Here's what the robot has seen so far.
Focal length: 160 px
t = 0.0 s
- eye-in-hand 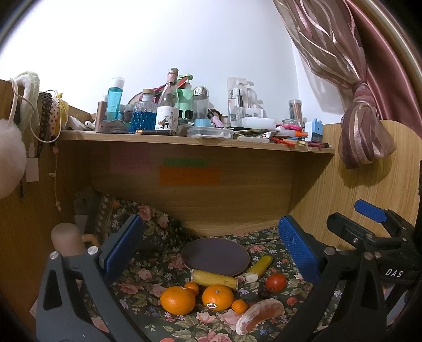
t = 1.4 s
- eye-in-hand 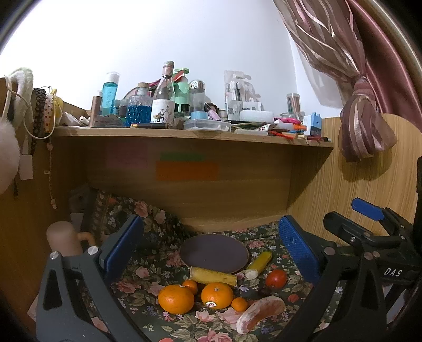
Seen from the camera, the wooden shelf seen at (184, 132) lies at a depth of 29.6 centimetres.
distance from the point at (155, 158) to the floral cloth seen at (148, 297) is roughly 39.7 centimetres
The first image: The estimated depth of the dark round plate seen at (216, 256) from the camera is 43.7 centimetres.
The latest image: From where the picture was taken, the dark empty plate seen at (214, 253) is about 43.2 centimetres away.
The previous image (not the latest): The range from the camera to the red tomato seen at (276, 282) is 27.2 centimetres.
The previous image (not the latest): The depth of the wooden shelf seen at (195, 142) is 31.2 centimetres.
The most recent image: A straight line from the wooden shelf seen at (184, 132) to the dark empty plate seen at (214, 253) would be 34.8 centimetres long.
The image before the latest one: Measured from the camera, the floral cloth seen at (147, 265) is 35.6 centimetres away.
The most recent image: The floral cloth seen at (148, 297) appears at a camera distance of 23.3 centimetres.
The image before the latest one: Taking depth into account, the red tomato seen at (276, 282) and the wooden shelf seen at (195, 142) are 35.1 centimetres apart.
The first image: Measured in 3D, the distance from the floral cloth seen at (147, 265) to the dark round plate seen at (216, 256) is 20.2 centimetres.
